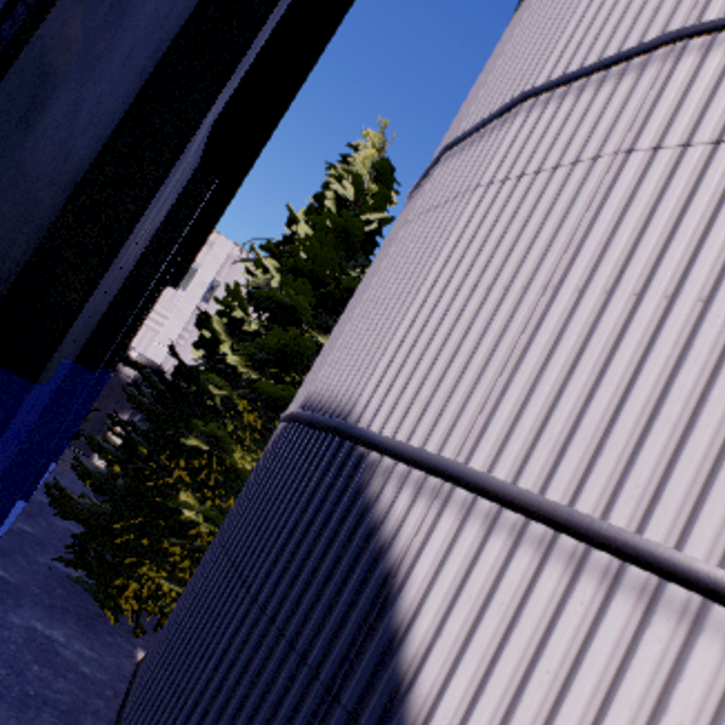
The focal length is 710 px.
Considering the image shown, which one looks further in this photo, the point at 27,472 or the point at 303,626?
the point at 27,472

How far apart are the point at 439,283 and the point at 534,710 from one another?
312 centimetres

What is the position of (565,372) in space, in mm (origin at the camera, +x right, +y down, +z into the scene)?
(1077, 57, 3792)

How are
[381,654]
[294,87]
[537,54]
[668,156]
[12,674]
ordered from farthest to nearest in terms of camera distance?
[12,674] > [294,87] > [537,54] > [668,156] > [381,654]

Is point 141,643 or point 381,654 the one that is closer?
point 381,654

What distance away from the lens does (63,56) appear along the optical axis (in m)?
3.37

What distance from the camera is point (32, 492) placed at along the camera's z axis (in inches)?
921

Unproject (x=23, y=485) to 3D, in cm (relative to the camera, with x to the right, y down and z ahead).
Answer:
(-685, 250, 1423)

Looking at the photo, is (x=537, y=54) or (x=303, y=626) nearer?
(x=303, y=626)

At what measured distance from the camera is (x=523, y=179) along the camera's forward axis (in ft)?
16.9

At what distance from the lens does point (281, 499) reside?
568 cm

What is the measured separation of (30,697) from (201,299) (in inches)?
1266

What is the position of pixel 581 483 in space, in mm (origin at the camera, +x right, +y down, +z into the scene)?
(1036, 579, 3381)

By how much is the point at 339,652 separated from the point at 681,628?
1896mm

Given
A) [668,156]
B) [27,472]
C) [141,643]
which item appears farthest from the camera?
[141,643]

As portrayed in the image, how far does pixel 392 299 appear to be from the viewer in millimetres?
6035

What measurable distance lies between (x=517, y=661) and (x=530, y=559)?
18.3 inches

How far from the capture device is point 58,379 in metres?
13.7

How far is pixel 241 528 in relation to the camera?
624cm

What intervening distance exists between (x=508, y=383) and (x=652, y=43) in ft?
8.25

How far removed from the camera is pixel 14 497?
46.5ft

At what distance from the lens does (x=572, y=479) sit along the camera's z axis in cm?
343

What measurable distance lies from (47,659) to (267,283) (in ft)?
37.4
